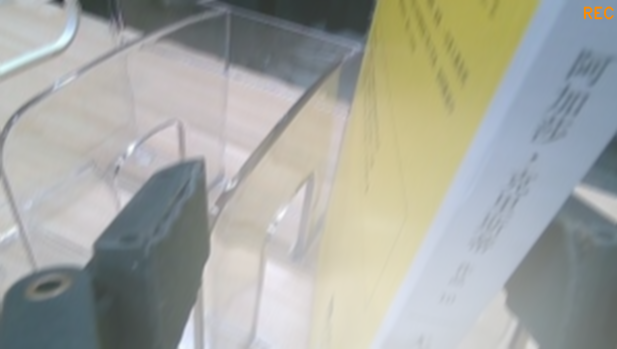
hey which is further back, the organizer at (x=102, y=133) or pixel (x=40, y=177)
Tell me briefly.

Probably the organizer at (x=102, y=133).

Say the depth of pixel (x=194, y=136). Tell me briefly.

It's about 26.1 cm away.

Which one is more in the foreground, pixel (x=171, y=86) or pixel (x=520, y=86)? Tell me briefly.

Pixel (x=520, y=86), by the look of it.

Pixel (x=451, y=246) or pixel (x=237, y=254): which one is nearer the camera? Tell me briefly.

Pixel (x=451, y=246) is nearer.

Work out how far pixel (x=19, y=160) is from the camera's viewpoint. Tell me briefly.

Looks like 15.2 cm.

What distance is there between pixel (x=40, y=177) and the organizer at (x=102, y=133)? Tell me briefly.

Straight line: 3.3 cm.

